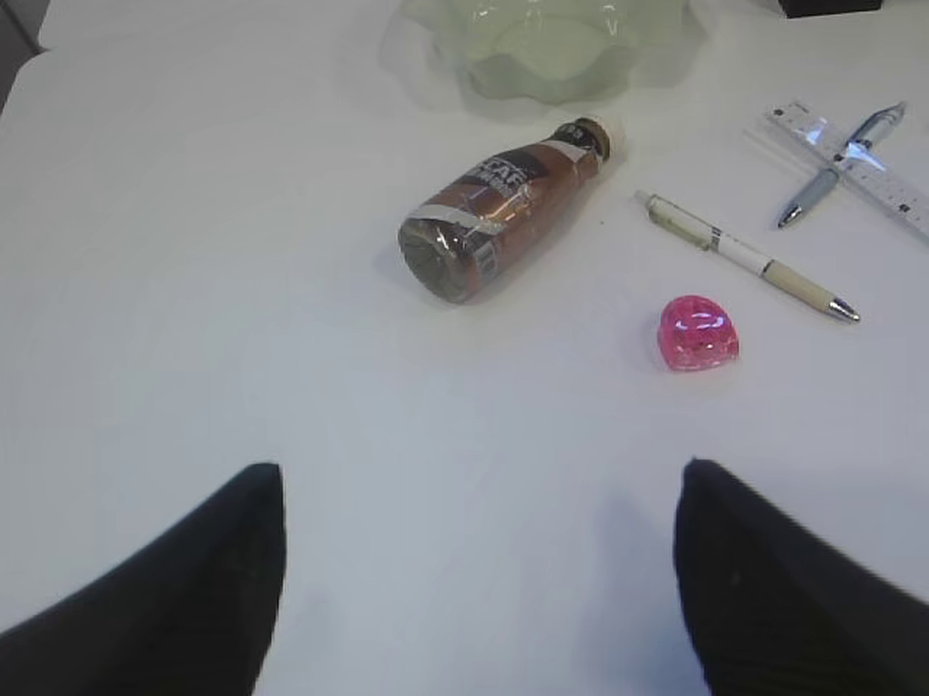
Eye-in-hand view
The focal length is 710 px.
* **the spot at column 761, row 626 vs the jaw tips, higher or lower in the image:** lower
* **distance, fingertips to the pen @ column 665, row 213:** 36.1 centimetres
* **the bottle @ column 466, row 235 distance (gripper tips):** 27.8 centimetres
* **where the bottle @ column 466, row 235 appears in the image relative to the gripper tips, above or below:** above
